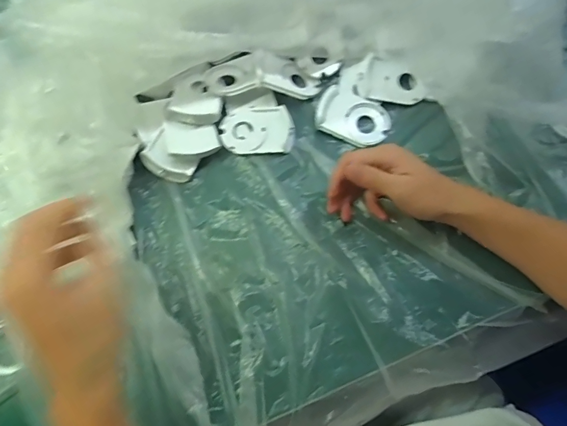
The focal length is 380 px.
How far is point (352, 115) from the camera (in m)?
0.44
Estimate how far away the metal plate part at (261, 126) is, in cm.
44.1
